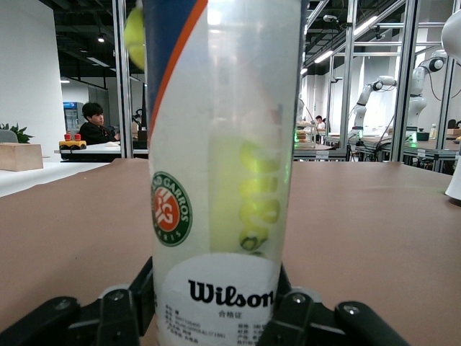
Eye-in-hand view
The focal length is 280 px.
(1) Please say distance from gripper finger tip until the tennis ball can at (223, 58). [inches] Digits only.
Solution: 5.0
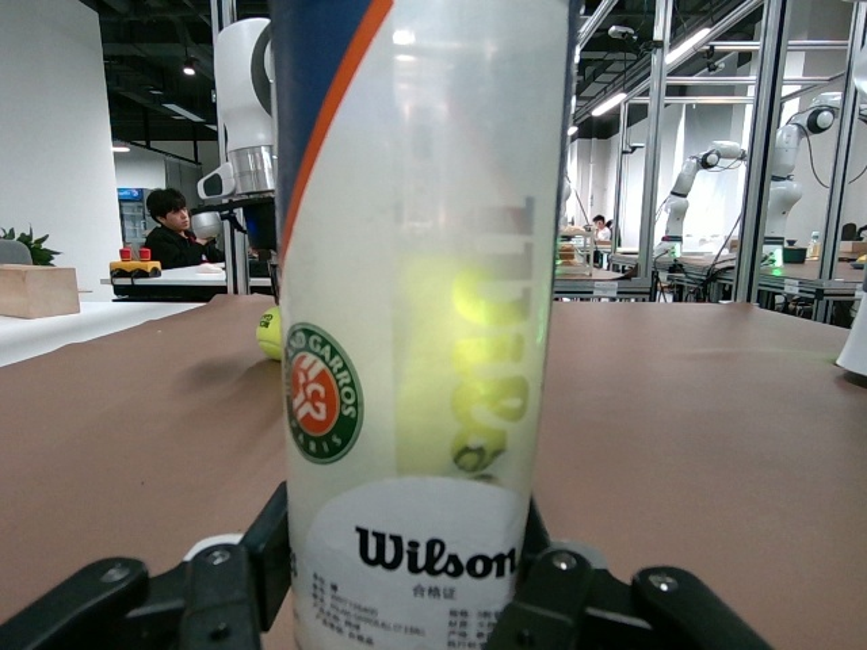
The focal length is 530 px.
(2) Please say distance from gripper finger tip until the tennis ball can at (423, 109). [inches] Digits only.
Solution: 5.0
